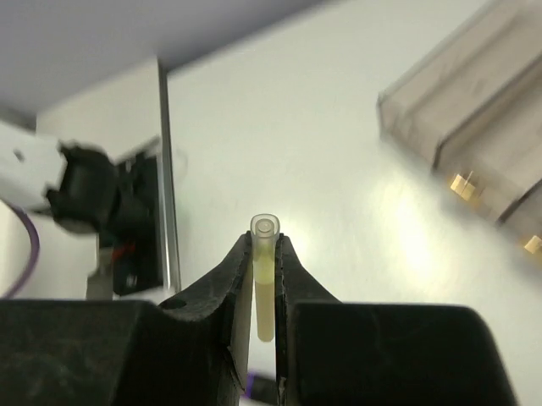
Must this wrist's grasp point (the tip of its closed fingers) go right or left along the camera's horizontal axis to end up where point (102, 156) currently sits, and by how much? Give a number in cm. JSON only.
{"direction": "left", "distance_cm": 18.9}

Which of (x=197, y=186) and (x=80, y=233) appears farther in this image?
(x=197, y=186)

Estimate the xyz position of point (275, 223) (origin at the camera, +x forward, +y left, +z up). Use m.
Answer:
(0.136, 0.001, -0.009)

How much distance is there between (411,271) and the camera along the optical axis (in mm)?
340

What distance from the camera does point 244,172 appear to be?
0.45 metres

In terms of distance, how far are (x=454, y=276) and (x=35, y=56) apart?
673mm

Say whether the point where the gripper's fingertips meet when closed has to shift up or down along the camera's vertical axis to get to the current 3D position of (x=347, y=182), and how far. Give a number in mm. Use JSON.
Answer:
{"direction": "up", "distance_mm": 41}

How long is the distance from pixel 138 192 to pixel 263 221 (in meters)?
0.40

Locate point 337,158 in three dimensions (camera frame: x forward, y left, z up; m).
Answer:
(0.417, -0.075, 0.054)

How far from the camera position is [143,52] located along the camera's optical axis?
555 millimetres

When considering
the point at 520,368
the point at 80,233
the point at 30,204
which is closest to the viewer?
the point at 520,368

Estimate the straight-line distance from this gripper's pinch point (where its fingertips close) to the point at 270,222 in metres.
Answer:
0.02

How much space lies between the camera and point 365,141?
1.356ft

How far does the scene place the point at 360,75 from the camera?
0.45 m

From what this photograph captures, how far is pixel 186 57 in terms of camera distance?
0.58m

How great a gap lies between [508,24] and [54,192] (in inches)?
21.22

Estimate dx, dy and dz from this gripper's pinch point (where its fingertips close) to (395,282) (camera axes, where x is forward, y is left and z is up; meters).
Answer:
(0.191, -0.127, -0.065)

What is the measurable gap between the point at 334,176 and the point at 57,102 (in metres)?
0.55

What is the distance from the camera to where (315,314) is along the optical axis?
33mm

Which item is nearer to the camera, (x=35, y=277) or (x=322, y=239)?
(x=322, y=239)

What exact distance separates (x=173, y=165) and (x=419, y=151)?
1.118 ft

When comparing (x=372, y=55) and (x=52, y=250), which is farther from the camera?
(x=52, y=250)

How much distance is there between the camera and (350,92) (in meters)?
0.45

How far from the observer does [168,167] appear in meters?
0.50

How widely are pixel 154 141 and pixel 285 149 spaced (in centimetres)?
21.3

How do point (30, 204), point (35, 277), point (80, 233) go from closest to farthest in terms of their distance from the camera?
1. point (30, 204)
2. point (80, 233)
3. point (35, 277)

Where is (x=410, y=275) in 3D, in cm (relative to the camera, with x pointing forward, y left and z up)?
(33.9, -13.6, -7.6)
